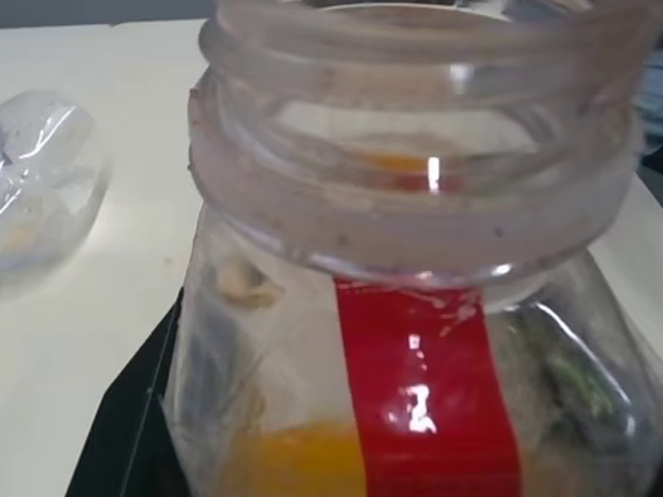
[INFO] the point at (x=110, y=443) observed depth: 6.4 cm
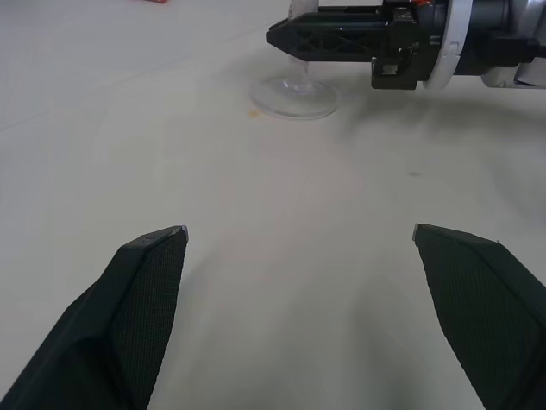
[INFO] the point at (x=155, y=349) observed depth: 7.7 cm
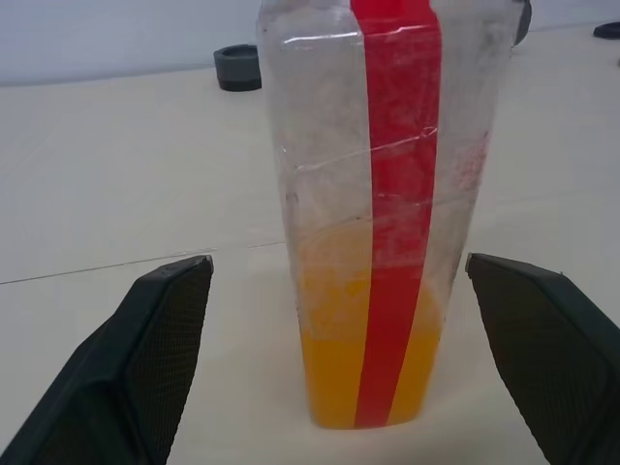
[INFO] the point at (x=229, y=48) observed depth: 45.4 cm
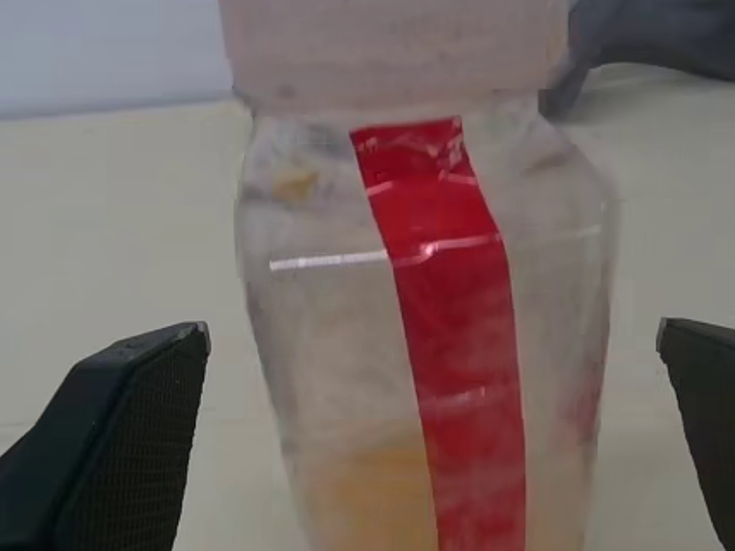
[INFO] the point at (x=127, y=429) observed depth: 7.1 cm
